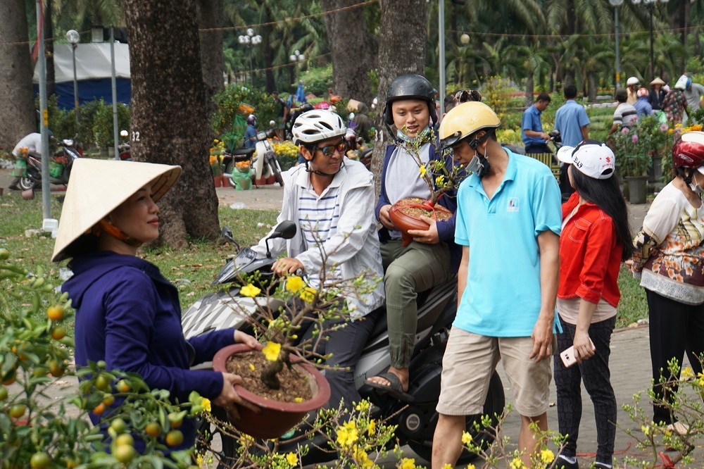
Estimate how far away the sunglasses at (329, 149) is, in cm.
765.2
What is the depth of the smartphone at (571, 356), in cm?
845.0
